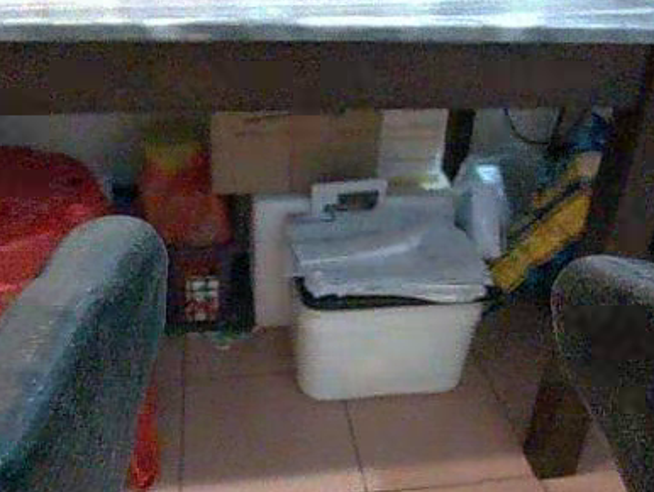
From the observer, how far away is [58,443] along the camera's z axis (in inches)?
2.55

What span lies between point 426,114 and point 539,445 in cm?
58.9

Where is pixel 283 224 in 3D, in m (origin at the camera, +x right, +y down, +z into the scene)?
(-0.076, -0.039, 1.228)

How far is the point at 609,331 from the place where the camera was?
3.61 inches

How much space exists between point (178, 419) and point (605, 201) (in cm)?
75.4

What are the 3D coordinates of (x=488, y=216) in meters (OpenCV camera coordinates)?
(0.295, -0.055, 1.252)

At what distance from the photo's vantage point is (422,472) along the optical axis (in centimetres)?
108.7

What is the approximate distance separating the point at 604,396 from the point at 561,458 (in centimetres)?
106.8

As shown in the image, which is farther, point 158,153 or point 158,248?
point 158,153

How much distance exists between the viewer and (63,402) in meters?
0.065

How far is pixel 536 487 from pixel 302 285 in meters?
0.475

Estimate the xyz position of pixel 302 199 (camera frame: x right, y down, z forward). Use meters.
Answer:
(-0.042, -0.084, 1.213)

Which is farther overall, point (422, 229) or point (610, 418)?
point (422, 229)

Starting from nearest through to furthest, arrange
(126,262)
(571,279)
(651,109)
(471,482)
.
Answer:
(126,262) < (571,279) < (651,109) < (471,482)

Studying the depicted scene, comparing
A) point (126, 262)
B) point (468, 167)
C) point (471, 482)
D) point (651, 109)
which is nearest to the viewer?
point (126, 262)

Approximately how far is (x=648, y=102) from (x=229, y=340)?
0.873 metres

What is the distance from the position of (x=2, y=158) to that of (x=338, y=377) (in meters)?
0.625

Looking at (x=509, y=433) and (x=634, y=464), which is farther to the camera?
(x=509, y=433)

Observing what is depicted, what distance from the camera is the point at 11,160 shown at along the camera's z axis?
937 millimetres

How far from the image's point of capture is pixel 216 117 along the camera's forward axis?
1141 mm

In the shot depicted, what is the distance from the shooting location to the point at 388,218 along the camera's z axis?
1210mm

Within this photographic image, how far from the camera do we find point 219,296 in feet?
4.364

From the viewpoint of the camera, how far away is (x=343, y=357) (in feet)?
3.779
